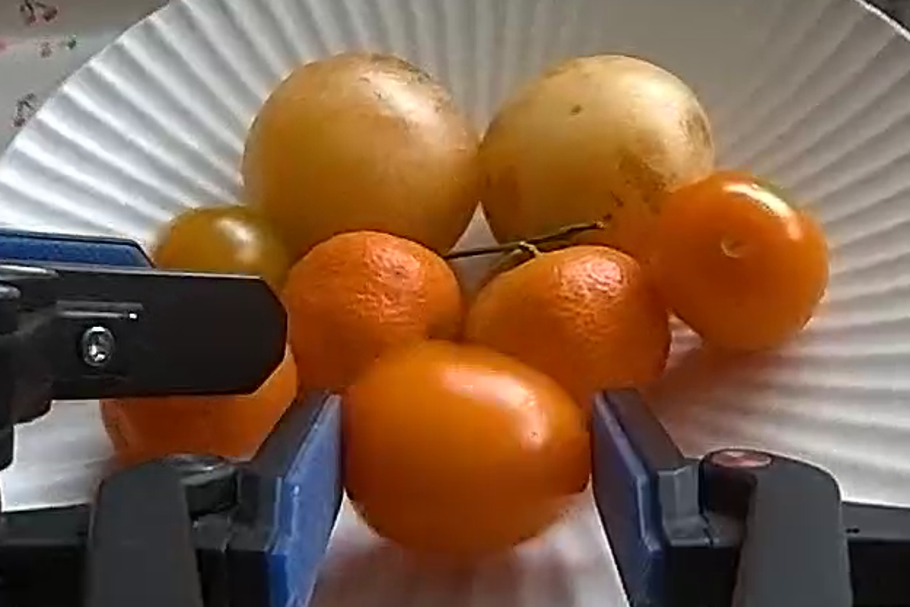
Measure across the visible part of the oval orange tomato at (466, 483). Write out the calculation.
Real span: about 2.9 cm
Edge pixels: (466, 345), (466, 563)
Span in pixels = 563 - 345 = 218 px
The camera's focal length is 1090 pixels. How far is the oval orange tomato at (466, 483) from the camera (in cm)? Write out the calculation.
Distance = focal length * real span / span in pixels = 1090 * 2.9 / 218 = 14.5 cm
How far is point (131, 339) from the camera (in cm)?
13.5
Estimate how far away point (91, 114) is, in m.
0.24
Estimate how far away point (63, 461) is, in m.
0.18
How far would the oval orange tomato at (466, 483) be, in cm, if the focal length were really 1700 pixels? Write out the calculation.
Distance = focal length * real span / span in pixels = 1700 * 2.9 / 218 = 22.6 cm
